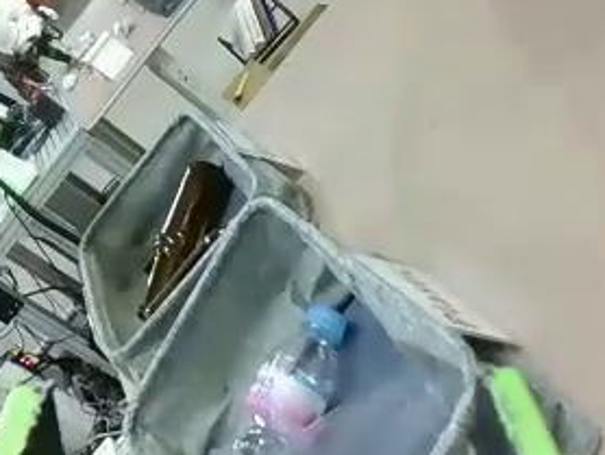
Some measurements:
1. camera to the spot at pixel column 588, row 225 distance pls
The camera is 489 mm from the spot at pixel column 588, row 225.
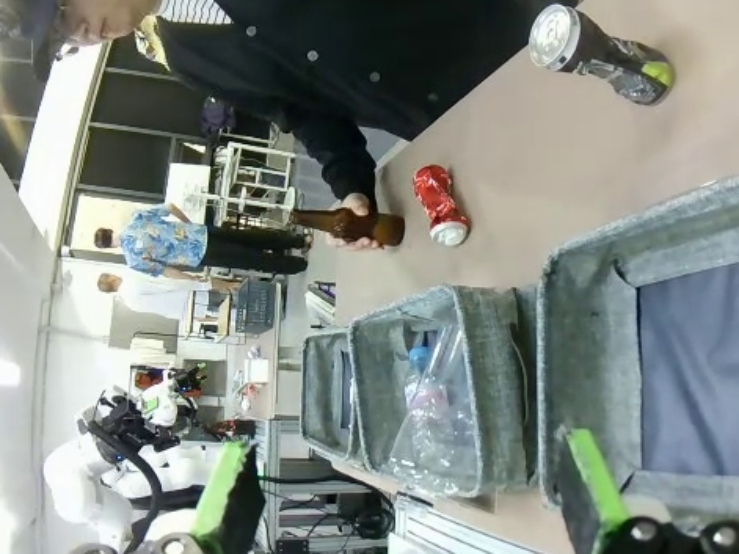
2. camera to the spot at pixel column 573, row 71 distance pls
The camera is 416 mm from the spot at pixel column 573, row 71.
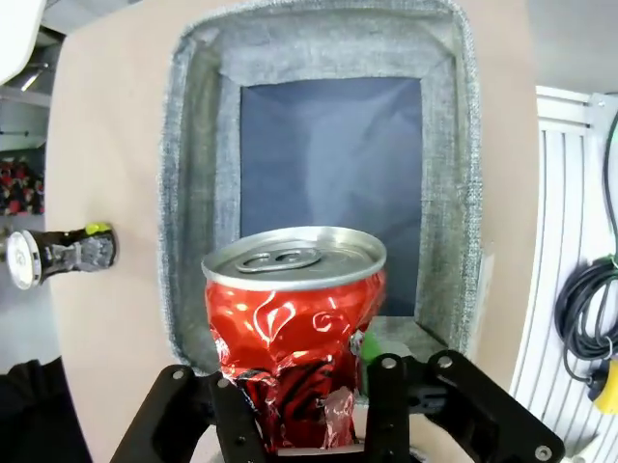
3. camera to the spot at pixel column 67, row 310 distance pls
The camera is 405 mm from the spot at pixel column 67, row 310.
